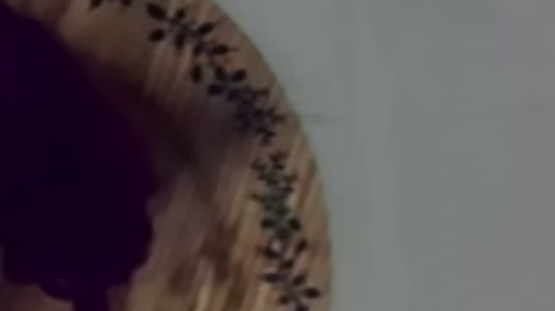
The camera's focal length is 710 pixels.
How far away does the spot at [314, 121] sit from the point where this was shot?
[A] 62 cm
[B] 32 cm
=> [B]
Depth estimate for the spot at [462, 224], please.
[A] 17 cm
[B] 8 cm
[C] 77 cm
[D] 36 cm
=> [D]
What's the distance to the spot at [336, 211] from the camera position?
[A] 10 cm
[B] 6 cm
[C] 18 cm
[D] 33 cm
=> [D]
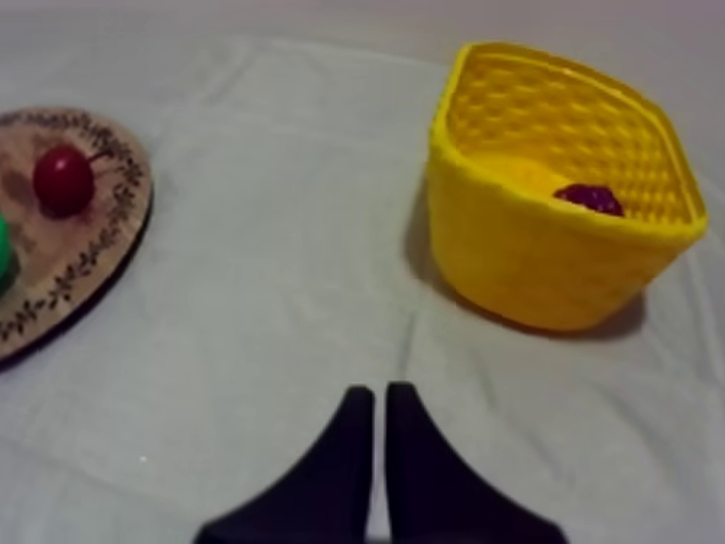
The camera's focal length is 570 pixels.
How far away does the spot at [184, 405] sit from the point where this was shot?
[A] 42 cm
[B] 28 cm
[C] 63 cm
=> [B]
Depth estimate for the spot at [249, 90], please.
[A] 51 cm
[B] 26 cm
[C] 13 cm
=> [A]
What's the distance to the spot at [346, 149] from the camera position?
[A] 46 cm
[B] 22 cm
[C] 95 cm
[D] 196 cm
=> [A]
